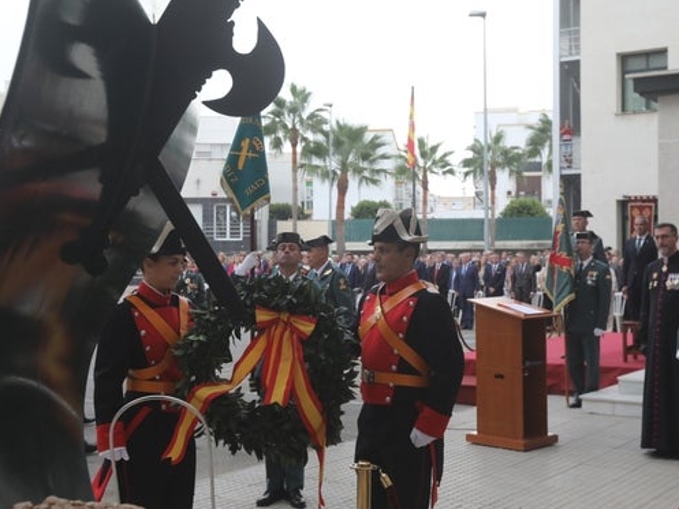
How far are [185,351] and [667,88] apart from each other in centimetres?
839

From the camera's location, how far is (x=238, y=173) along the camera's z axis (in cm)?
831

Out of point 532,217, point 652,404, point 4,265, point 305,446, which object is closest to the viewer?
point 4,265

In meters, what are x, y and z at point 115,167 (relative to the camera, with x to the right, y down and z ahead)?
(-0.65, -0.25, 2.91)

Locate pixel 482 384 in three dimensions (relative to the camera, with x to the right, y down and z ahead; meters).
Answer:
(1.38, 1.25, 9.80)

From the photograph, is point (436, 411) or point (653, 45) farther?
point (653, 45)

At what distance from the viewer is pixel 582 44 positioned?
34.2 metres

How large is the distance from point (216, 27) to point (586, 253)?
10467 millimetres

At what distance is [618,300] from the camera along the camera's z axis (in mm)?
21876

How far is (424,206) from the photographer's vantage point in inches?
2513

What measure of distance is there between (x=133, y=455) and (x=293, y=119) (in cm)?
5247

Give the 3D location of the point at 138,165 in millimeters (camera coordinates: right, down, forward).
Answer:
(-587, -260, 2935)

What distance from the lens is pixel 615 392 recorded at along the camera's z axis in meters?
12.0

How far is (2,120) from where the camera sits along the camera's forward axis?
2499mm

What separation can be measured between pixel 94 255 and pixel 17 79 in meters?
0.62

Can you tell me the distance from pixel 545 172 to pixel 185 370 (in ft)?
205

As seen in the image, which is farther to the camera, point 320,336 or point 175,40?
point 320,336

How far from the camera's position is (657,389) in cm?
928

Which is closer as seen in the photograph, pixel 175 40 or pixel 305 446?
pixel 175 40

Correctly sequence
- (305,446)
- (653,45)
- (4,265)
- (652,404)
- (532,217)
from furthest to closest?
(532,217) > (653,45) > (652,404) > (305,446) > (4,265)

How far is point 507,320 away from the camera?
9.79 meters

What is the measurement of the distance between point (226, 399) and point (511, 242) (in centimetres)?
4650

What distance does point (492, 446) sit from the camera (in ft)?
31.8
